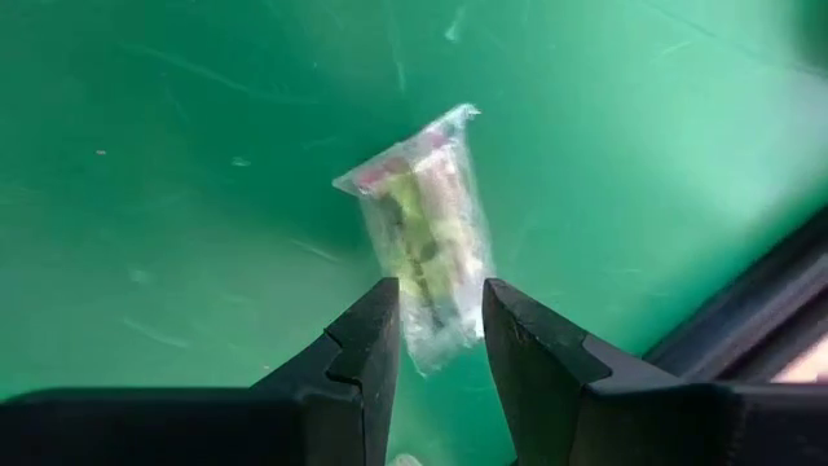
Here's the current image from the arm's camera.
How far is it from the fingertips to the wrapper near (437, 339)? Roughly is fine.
roughly 3 centimetres

